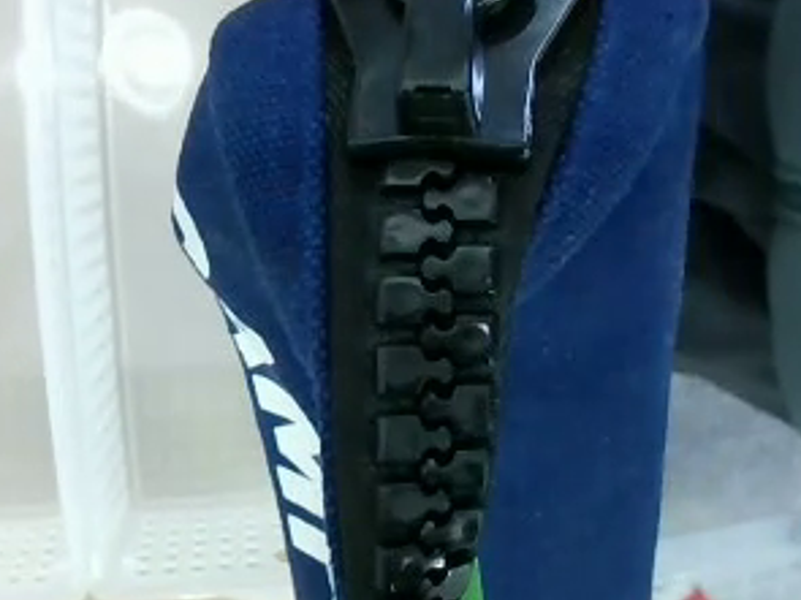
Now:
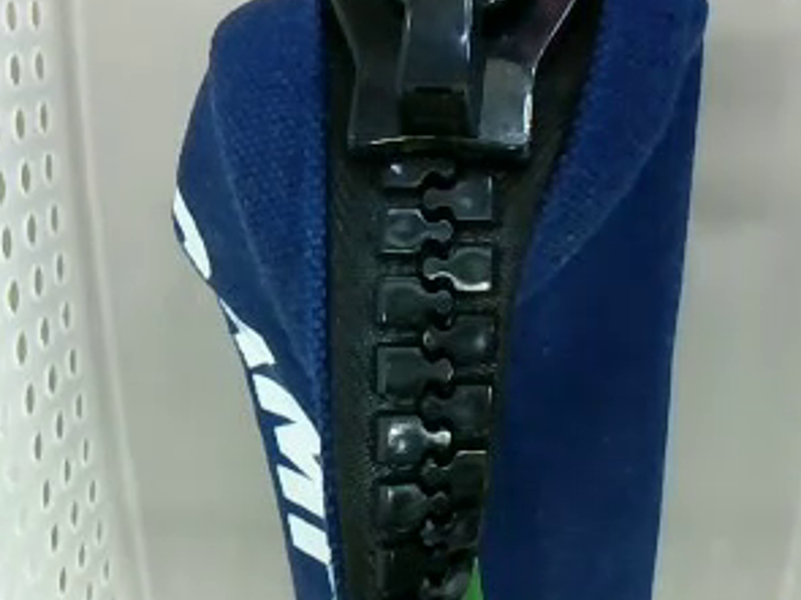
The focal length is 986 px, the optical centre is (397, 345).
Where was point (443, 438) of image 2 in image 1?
moved
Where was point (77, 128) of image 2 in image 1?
[107, 143]
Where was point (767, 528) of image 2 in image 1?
hidden
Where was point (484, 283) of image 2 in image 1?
moved
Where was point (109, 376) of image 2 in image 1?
[118, 283]
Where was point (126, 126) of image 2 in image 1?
[134, 142]
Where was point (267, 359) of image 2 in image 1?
on the gripper
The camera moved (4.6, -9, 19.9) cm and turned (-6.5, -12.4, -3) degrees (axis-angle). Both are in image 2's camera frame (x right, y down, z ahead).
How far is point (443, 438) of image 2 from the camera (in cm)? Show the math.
In image 1: it moved, so can't triangulate
Estimated depth ≈ 10.4 cm
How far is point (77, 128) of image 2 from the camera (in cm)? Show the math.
In image 1: (107, 143)
Lens distortion: too large to triangulate
Estimated depth ≈ 22.4 cm
